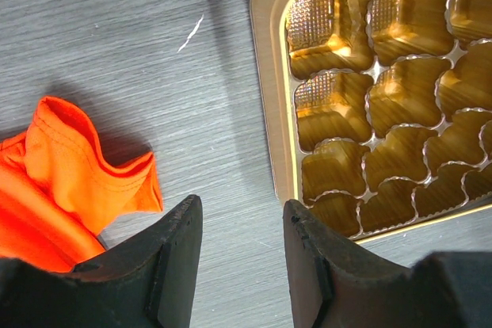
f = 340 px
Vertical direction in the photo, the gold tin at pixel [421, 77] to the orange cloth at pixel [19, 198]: down.
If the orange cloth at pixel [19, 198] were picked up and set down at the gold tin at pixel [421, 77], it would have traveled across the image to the right.
